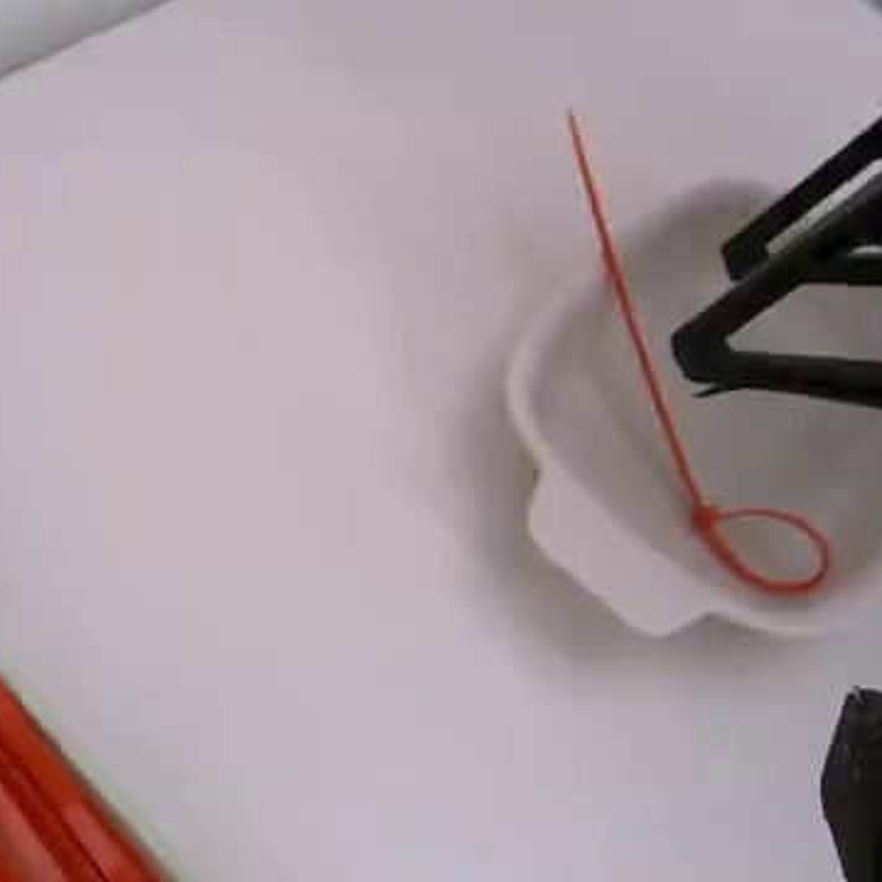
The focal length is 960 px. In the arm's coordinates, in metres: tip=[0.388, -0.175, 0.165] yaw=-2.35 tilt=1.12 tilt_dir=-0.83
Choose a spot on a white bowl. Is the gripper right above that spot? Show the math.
White bowl: pixel (595, 541)
Spot straight below the gripper: below the picture
Offset right in the picture: about 0.089 m
Offset up in the picture: about 0.115 m
Picture right, in the arm's axes = (cos(yaw), sin(yaw)) = (cos(-2.35), sin(-2.35)) = (-0.703, -0.711)
Picture up, in the arm's axes = (-sin(yaw), cos(yaw)) = (0.711, -0.703)
Move = offset right * picture right + offset up * picture up = 0.089 * (-0.703, -0.711) + 0.115 * (0.711, -0.703) = (0.019, -0.144) m
Target = tip + move = (0.388, -0.175) + (0.019, -0.144) = (0.407, -0.319) m
Distance to move = sqrt(0.019^2 + (-0.144)^2) = 0.145 m
Lined up (within 0.02 m)? 0.145 >= 0.02, so no
